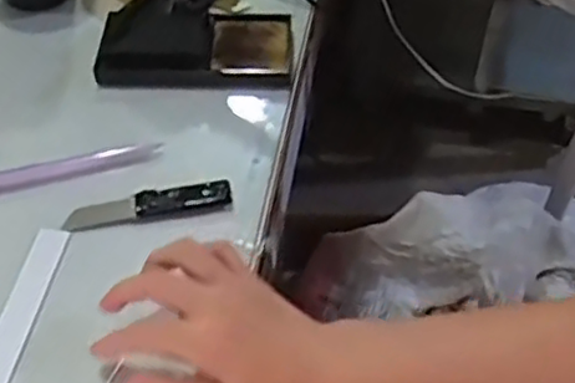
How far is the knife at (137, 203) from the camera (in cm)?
55.8
